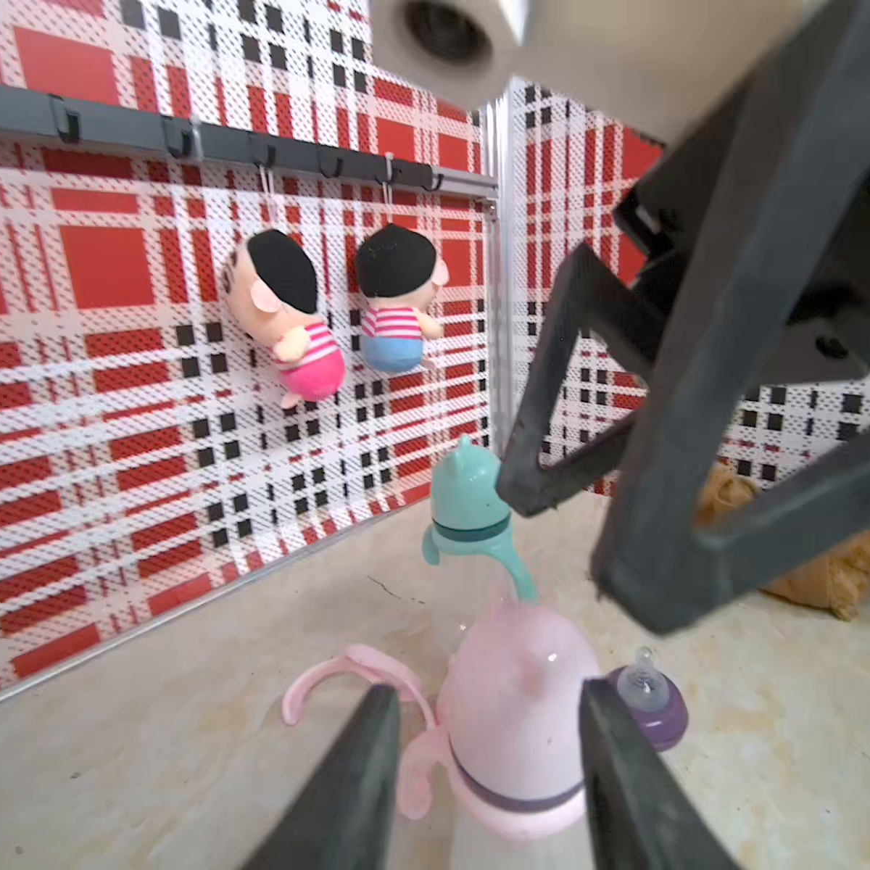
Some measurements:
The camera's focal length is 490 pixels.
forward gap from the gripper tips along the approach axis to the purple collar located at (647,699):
178 millimeters
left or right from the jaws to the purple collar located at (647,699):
Right
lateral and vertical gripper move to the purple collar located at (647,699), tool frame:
Right 121 millimeters; down 245 millimeters
